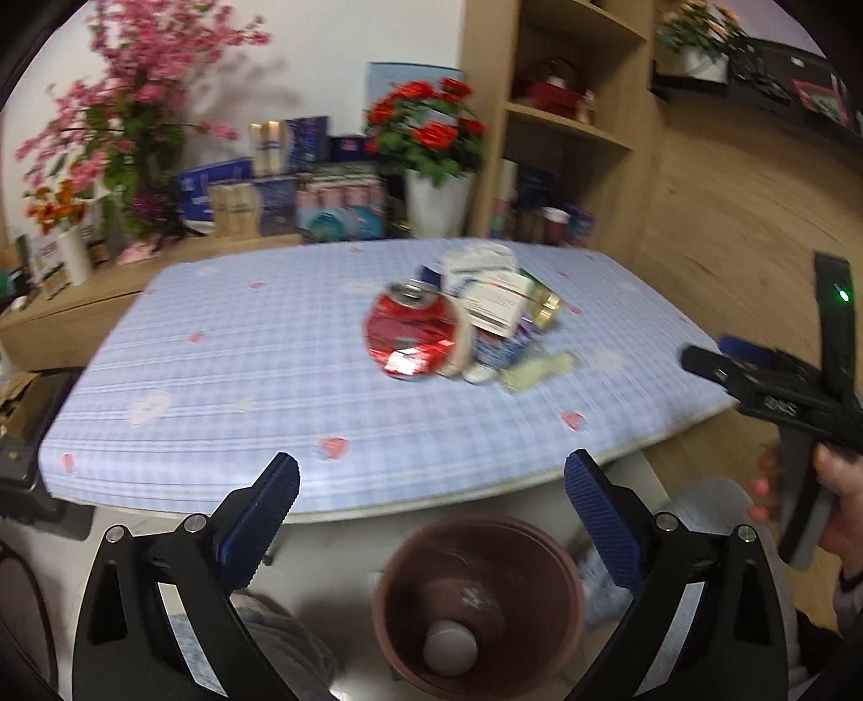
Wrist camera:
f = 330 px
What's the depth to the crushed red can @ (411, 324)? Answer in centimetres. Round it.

Looks like 33 centimetres.

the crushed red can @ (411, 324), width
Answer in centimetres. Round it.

Looks like 9 centimetres.

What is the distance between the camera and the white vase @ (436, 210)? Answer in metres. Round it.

Looks like 0.73 metres.

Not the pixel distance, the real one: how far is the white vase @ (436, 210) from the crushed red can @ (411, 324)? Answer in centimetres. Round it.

My estimate is 51 centimetres.

